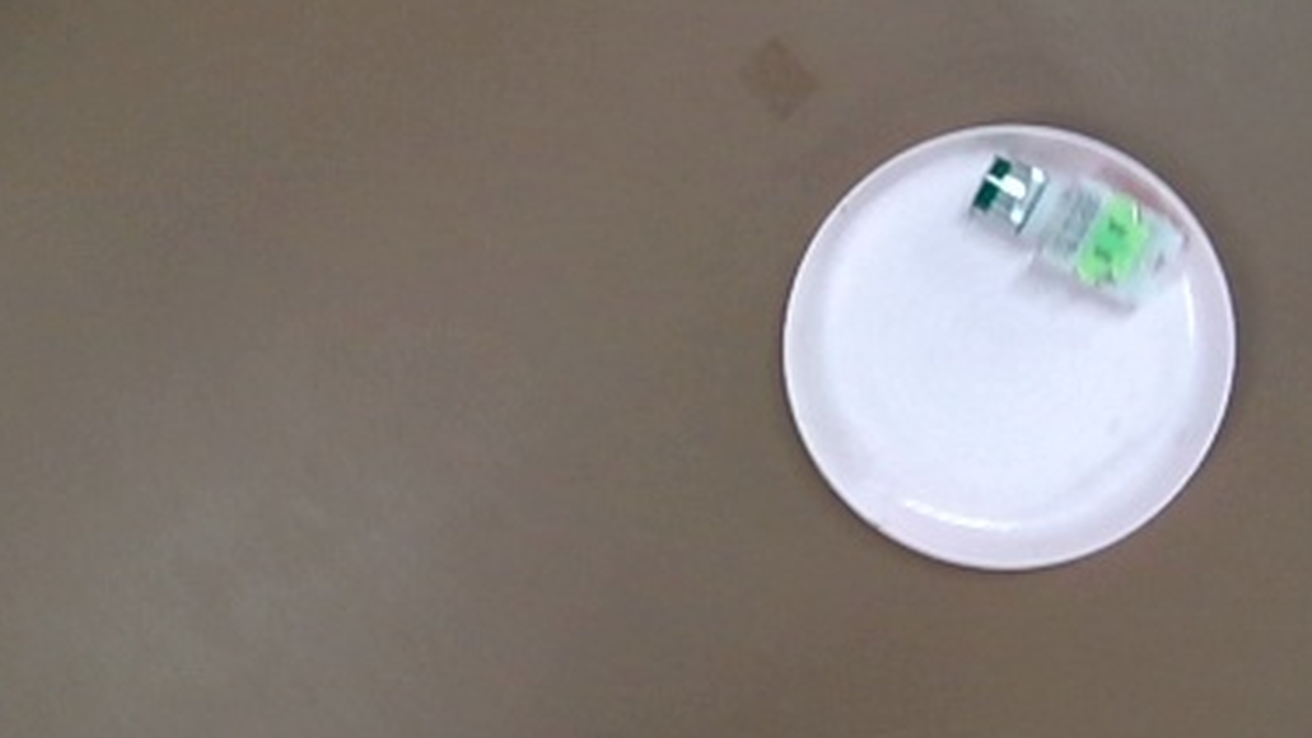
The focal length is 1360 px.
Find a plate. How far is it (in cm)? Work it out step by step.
Pixel: (1005, 417)
Opposite edges: (785, 348), (1233, 348)
Size in the image = 1233 - 785 = 448 px
Actual size: about 18.4 cm
Distance = focal length * actual size / size in the image = 1360 * 18.4 / 448 = 55.9 cm
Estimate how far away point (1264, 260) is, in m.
0.556
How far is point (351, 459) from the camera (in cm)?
62.8
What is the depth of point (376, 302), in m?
0.618
